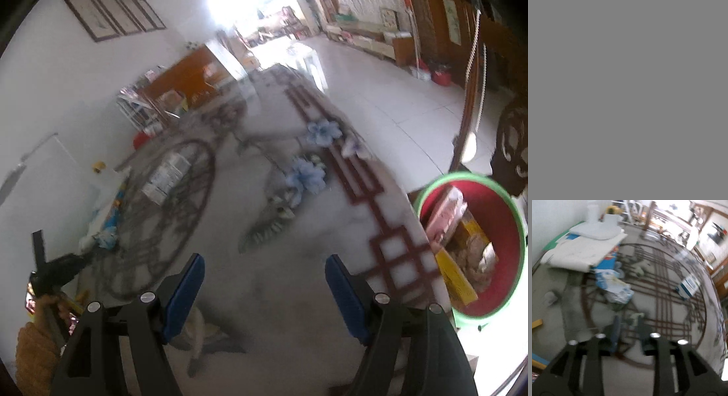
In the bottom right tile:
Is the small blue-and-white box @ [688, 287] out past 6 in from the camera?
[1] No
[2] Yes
[2] Yes
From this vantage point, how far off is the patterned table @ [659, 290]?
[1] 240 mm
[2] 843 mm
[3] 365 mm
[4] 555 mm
[1] 240 mm
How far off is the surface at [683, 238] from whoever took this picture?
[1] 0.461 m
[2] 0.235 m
[1] 0.461 m
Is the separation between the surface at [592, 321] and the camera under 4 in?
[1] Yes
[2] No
[2] No
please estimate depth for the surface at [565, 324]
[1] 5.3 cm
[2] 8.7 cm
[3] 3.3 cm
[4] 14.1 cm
[4] 14.1 cm
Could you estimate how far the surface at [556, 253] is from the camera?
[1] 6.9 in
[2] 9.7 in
[1] 6.9 in
